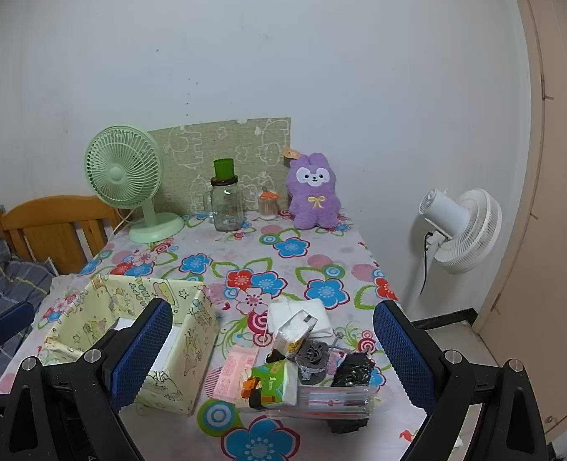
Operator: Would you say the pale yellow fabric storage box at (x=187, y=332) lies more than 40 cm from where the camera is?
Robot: no
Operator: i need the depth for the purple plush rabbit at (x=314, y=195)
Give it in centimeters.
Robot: ~65.9 cm
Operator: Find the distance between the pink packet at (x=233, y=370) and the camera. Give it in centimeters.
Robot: ~29.4 cm
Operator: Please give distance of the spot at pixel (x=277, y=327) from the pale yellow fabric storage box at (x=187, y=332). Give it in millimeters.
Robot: ~140 mm
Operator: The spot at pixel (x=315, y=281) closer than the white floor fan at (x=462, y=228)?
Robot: yes
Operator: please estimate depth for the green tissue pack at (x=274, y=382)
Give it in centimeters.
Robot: ~23.5 cm
